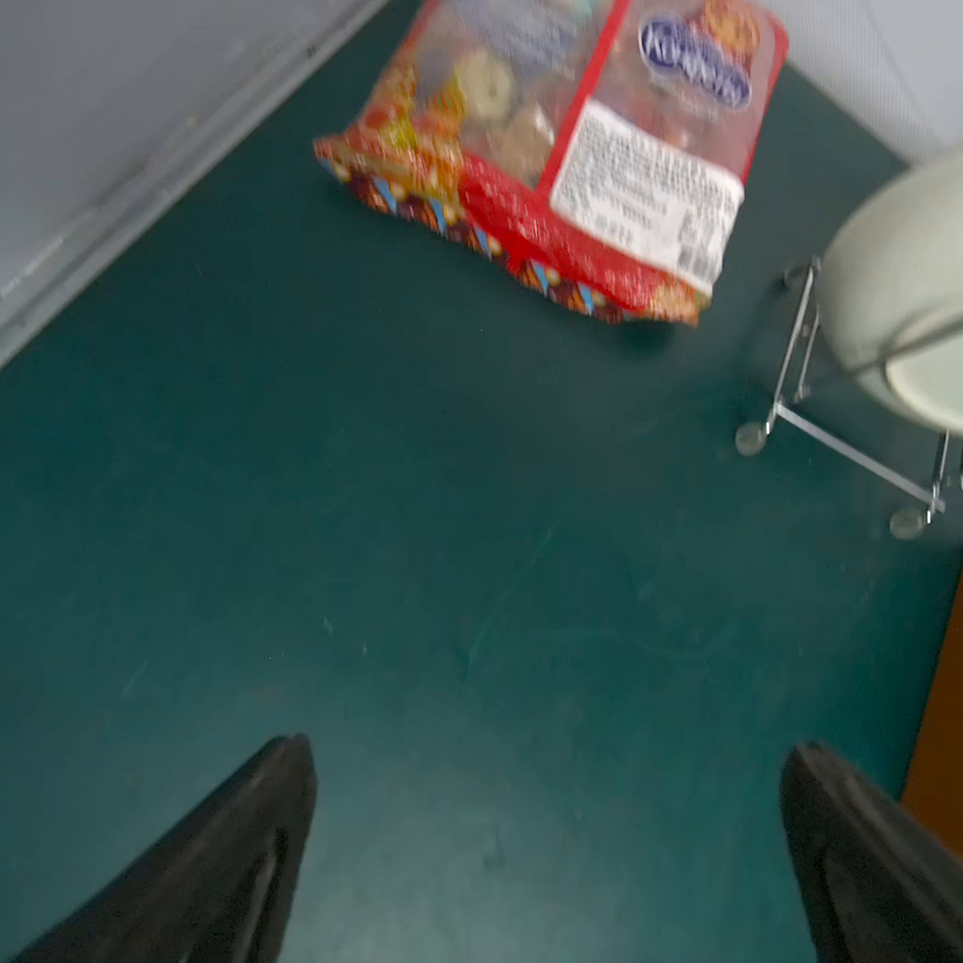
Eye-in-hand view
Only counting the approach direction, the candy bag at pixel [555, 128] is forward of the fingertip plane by 25 cm.
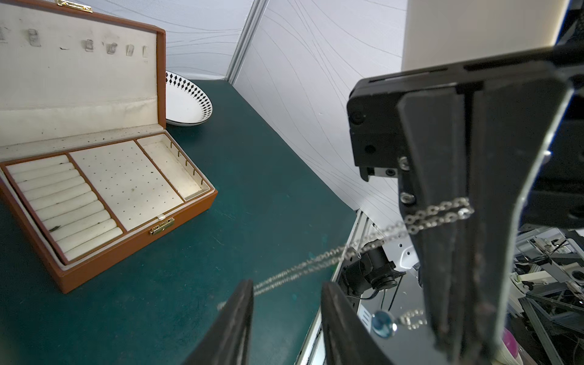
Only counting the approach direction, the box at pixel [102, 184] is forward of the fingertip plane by 20 cm.
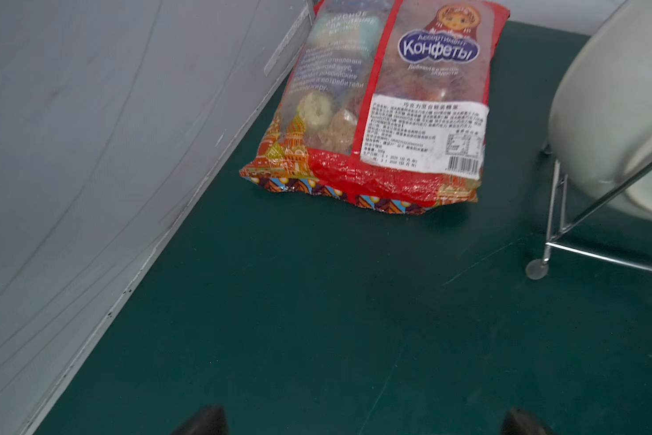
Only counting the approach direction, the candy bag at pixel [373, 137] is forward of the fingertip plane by 20 cm.
